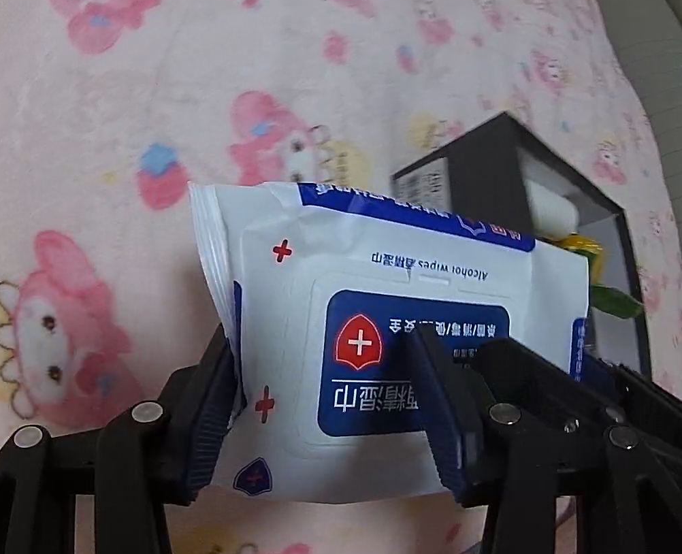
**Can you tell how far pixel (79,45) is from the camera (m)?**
0.159m

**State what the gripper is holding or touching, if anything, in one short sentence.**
The gripper appears to be holding a white and blue pack of alcohol wipes between its black fingers.

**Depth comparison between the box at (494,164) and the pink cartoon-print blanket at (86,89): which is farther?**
the box

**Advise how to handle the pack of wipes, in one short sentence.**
Grip the soft pack gently but firmly across its body, without squeezing hard or pulling at the resealable flap.

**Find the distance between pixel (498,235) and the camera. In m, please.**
0.144m

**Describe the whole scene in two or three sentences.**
A white and blue pack of alcohol wipes is seen upside down between black gripper fingers, above a pale pink fabric printed with pink cartoon characters and strawberries. Behind the pack is an open dark box with a few items inside, including something white, something yellow and something green. A grey surface shows in the upper right corner.

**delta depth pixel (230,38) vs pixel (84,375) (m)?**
0.068m

